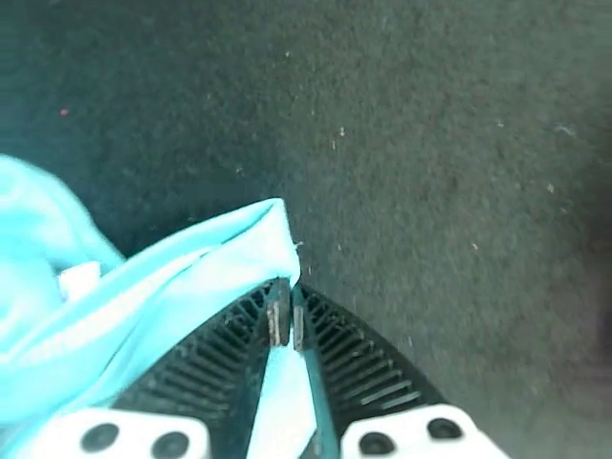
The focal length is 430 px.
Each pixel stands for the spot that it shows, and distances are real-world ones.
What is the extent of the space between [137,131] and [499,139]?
0.360 ft

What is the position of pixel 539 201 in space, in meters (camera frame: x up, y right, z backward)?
(0.009, 0.071, -0.138)

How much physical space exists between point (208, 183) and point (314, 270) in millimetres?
46

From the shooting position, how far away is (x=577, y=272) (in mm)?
149

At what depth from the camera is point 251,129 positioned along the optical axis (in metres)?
0.13

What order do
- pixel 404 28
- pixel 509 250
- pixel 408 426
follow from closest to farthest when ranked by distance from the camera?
pixel 408 426 → pixel 404 28 → pixel 509 250

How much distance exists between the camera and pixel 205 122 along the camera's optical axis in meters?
0.13

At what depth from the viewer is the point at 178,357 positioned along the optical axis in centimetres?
9.6

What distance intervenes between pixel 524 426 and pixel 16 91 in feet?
0.73

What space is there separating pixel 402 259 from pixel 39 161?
0.12 m

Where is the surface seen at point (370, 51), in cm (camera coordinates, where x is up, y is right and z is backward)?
(5.0, 1.5, -12.2)

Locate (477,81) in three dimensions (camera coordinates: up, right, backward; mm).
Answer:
(42, 46, -124)

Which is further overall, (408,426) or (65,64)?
(65,64)

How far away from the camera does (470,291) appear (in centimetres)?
15.4

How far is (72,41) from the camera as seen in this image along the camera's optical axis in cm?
12.3

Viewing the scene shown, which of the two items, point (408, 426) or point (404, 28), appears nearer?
point (408, 426)

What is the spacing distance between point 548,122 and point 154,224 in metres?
0.13

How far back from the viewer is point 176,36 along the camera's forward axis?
4.82 inches

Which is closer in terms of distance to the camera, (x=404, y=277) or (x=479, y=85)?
(x=479, y=85)

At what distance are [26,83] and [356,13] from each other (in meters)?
0.10

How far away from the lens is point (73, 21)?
0.397ft

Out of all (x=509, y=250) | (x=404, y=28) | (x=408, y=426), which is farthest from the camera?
(x=509, y=250)

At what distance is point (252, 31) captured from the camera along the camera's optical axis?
121 mm
